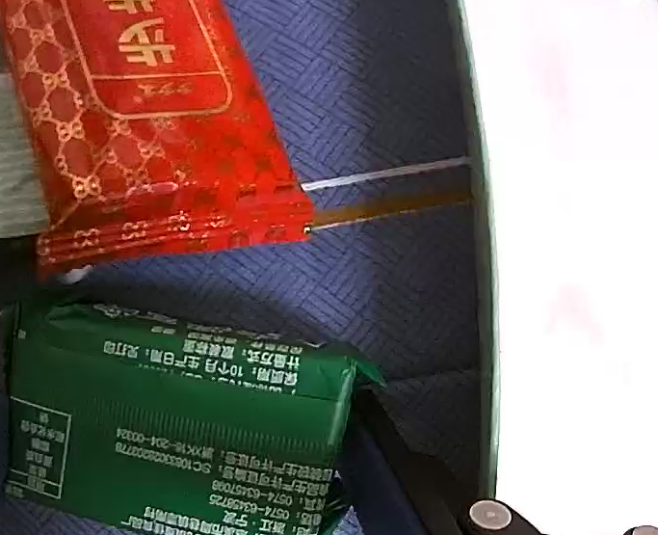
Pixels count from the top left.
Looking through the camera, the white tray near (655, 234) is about 5.2 inches away.
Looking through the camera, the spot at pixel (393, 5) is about 5.5 inches away.
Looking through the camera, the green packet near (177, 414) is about 3.7 inches away.
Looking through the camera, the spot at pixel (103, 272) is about 5.1 inches away.
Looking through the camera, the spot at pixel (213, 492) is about 3.8 inches away.
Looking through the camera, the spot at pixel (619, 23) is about 5.4 inches away.
